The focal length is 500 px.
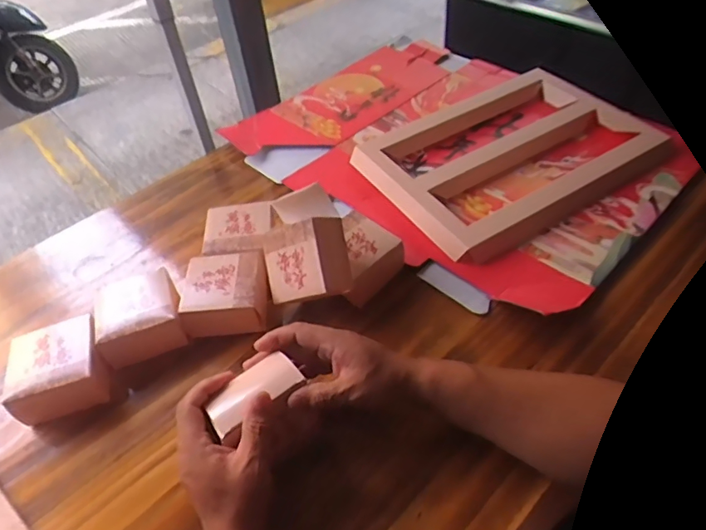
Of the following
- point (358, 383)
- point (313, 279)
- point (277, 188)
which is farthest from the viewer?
point (277, 188)

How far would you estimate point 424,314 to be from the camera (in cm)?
62.1

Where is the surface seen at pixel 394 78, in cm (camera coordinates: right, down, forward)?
(7.7, -34.7, 93.6)

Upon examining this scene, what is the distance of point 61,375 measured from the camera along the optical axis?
521 millimetres

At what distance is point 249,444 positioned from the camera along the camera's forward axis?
40.8cm

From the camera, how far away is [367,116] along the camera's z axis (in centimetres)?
89.9

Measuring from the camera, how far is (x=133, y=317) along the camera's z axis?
56.1cm

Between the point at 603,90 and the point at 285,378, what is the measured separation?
1.012m

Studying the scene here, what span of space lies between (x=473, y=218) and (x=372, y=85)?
15.77 inches

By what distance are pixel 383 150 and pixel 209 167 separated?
296 mm

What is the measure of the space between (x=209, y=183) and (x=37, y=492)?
1.560 feet

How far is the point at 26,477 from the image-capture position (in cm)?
51.1

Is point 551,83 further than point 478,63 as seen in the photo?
No

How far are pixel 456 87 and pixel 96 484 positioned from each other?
31.52 inches

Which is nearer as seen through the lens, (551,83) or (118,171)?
(551,83)

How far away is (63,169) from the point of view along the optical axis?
2341 millimetres

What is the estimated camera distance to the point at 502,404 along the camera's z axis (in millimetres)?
455

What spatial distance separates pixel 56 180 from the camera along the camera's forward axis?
228.1 cm

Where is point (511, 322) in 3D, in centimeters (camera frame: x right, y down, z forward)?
(18.1, 6.6, 57.5)

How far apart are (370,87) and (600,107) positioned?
39.9cm

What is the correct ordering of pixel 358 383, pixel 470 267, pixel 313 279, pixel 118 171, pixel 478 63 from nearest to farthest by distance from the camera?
pixel 358 383
pixel 313 279
pixel 470 267
pixel 478 63
pixel 118 171

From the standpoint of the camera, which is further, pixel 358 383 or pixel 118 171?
pixel 118 171

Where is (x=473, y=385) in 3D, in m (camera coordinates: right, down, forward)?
(0.111, 0.111, 0.463)
